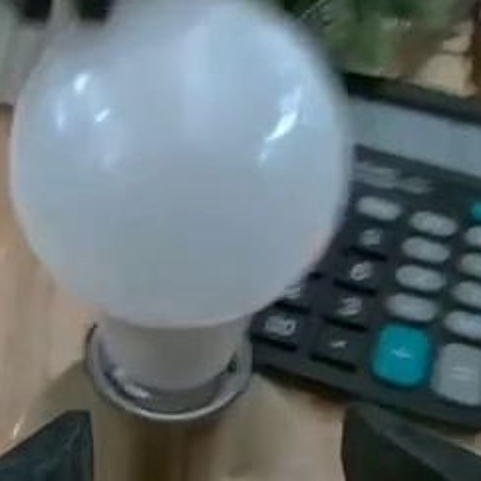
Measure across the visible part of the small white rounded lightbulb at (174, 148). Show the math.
Actual size ~ 5.0 cm
Edges: (85, 25), (279, 292)
Size in pixels = sqrt((279 - 85)**2 + (292 - 25)**2) = 330 px
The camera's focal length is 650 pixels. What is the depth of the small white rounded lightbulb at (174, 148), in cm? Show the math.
Depth = focal length * actual size / size in pixels = 650 * 5.0 / 330 = 9.8 cm
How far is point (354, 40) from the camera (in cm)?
25.5
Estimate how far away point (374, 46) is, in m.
0.26
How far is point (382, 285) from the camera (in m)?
0.24
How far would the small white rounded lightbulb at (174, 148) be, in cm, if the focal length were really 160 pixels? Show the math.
Depth = focal length * actual size / size in pixels = 160 * 5.0 / 330 = 2.4 cm
